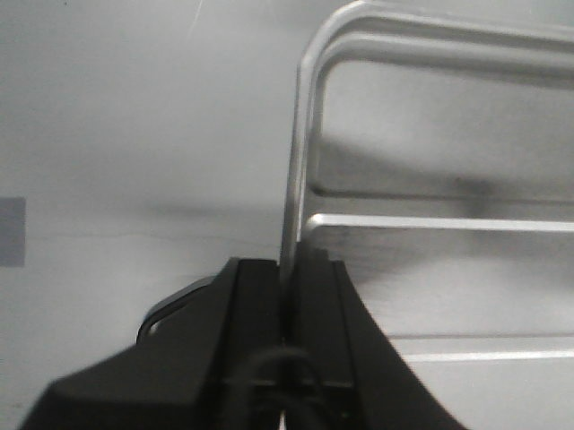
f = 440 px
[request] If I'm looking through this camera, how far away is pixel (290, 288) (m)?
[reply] 0.107m
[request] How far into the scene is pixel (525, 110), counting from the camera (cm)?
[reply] 16.4cm
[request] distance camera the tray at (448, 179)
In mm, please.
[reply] 168mm
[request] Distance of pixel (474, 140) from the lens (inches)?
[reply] 6.5in
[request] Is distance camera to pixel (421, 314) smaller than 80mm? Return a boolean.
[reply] false
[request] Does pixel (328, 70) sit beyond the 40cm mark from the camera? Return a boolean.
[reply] false
